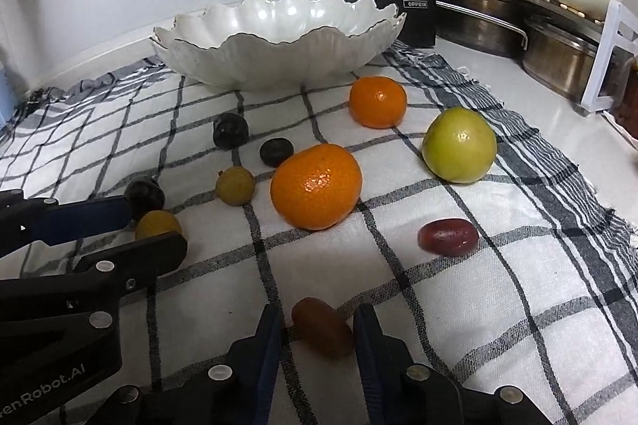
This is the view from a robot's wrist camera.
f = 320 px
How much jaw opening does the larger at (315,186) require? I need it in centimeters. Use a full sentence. The larger at (315,186) is roughly 4.6 cm across.
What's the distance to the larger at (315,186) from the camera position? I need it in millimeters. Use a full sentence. Measured from the camera, the larger at (315,186) is 145 mm away.
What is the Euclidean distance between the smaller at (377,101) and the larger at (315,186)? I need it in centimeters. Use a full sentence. The straight-line distance between the smaller at (377,101) and the larger at (315,186) is 11.2 cm.
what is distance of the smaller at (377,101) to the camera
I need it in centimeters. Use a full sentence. The z-distance from the camera to the smaller at (377,101) is 21.7 cm.
